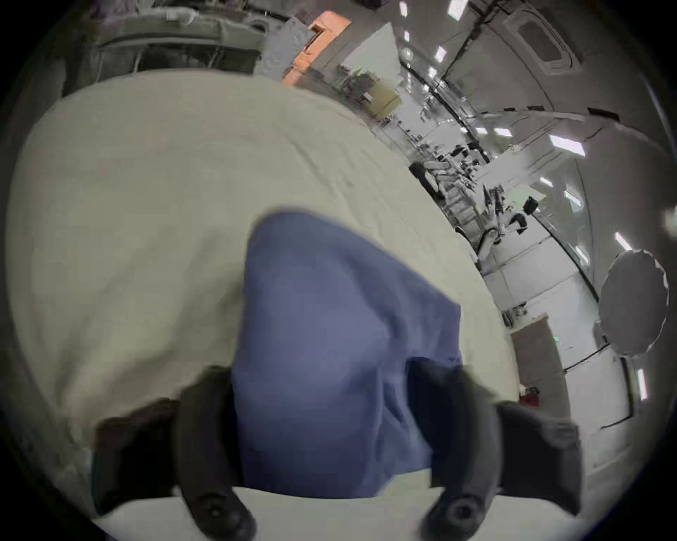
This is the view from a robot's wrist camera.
The point at <470, 188> is at a depth of 3.63m.
In the real scene, the point at <458, 187> and the point at <470, 188> are separated by 0.33m, point to point.
Of the two, the point at <431, 188> and the point at <458, 187>, the farther is the point at <458, 187>.
